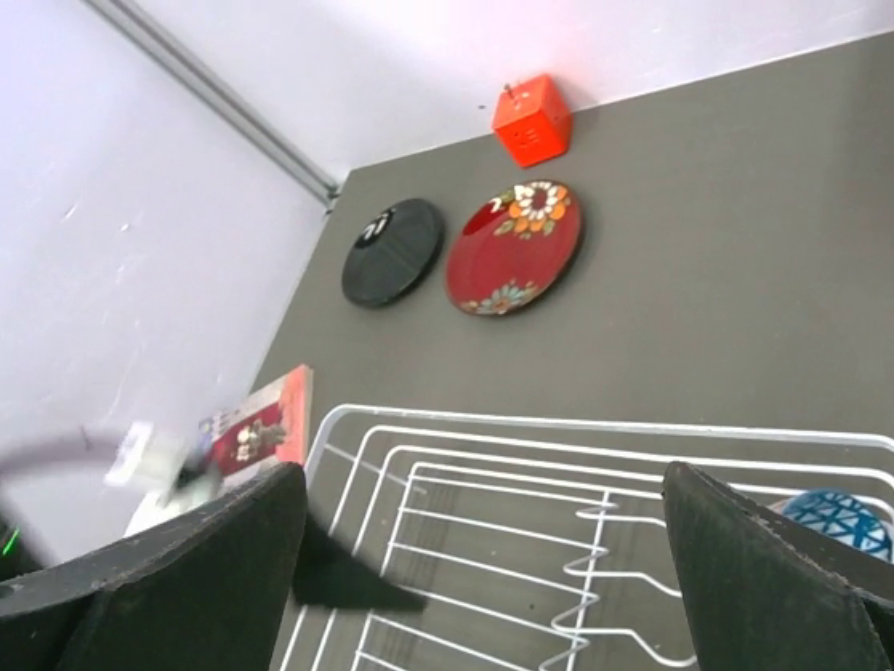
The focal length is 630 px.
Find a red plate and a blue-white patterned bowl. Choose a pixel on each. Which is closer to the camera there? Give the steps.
Red plate: at (516, 247), depth ≈ 62.9 cm
Blue-white patterned bowl: at (829, 511), depth ≈ 31.0 cm
Depths: 31.0 < 62.9
Closer to the camera: blue-white patterned bowl
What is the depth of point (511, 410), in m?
0.550
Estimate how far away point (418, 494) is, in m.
0.566
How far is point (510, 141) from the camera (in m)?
0.657
